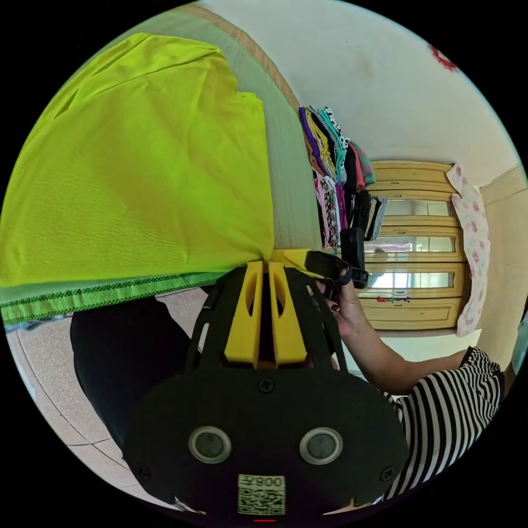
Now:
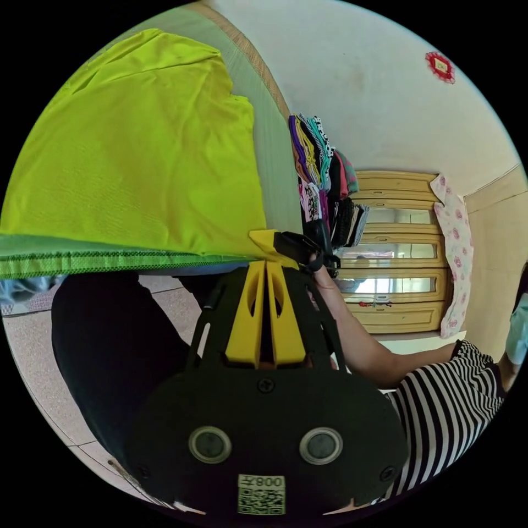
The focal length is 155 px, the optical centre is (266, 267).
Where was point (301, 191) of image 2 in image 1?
[316, 185]
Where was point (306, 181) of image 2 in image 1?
[321, 175]
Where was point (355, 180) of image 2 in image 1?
[371, 171]
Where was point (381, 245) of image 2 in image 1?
[399, 238]
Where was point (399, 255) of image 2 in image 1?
[417, 248]
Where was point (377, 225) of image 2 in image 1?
[394, 217]
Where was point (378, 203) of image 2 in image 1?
[395, 195]
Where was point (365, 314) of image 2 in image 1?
[383, 309]
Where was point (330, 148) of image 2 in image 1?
[344, 140]
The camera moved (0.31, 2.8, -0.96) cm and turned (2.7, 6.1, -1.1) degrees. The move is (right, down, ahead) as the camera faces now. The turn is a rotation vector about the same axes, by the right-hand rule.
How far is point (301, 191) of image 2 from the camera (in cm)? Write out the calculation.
In image 1: (316, 185)
Lens distortion: too large to triangulate
Depth ~ 80.7 cm
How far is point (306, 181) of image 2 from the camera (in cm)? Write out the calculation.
In image 1: (321, 175)
Lens distortion: too large to triangulate
Depth ~ 83.3 cm
